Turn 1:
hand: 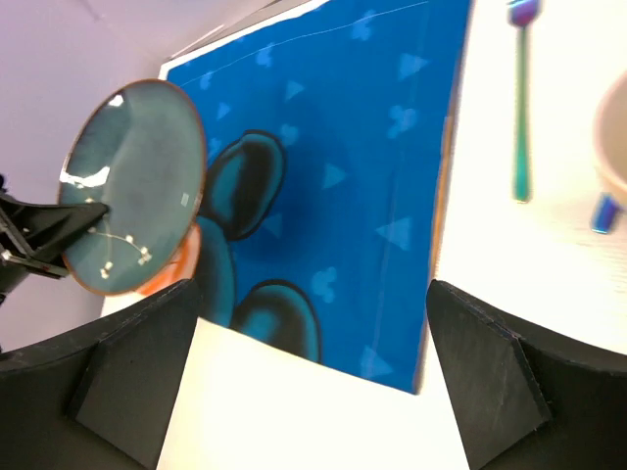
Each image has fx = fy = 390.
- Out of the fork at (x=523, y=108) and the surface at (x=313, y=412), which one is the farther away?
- That would be the surface at (x=313, y=412).
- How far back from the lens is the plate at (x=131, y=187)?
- I'd say 395 mm.
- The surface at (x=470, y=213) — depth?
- I'd say 311 mm.
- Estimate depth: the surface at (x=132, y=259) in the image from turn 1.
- I'd say 369 mm.
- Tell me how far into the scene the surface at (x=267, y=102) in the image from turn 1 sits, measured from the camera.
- That's 505 mm.
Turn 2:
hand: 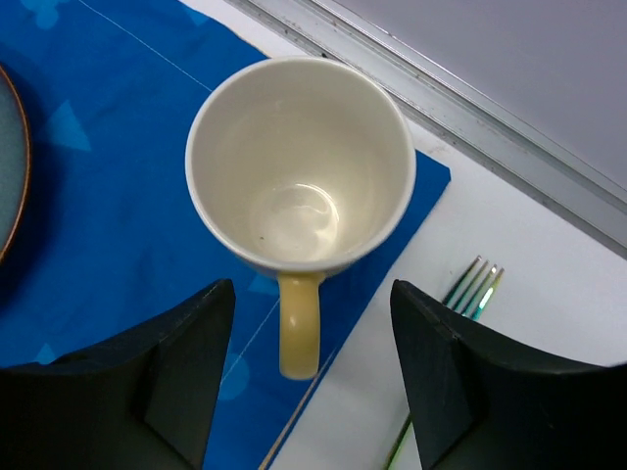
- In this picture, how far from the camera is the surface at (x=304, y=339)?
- Maybe 134 mm.
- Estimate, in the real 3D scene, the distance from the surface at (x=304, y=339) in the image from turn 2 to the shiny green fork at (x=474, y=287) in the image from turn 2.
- They're about 139 mm apart.
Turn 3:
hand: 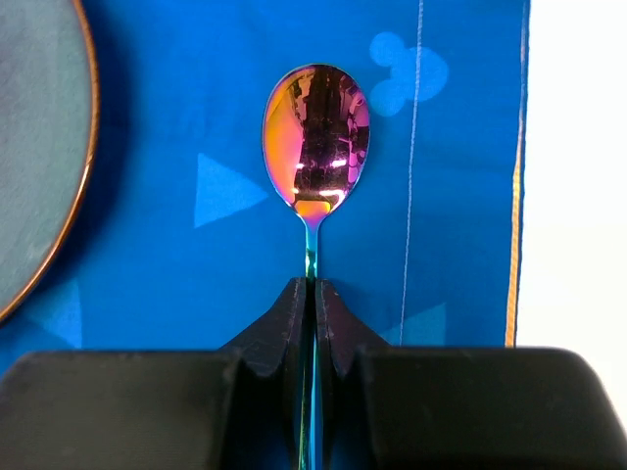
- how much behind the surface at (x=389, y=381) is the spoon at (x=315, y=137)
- By about 109 mm.
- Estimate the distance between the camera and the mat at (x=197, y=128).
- Roughly 166 mm.
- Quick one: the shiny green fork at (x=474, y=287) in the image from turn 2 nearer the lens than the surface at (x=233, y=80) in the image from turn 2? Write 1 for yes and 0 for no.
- 0
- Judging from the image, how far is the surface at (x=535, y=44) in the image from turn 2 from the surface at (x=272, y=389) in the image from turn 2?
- I get 226 mm.
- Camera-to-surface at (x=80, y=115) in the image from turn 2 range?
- It's 233 mm away.
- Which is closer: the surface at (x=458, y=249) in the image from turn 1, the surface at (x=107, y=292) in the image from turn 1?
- the surface at (x=458, y=249) in the image from turn 1
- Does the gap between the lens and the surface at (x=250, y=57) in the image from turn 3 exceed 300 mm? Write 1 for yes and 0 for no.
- 0
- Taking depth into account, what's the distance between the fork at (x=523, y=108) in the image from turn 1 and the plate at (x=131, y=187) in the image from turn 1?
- Around 368 mm, point to point.
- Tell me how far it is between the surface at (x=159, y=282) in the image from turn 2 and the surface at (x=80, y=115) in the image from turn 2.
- Looks like 115 mm.
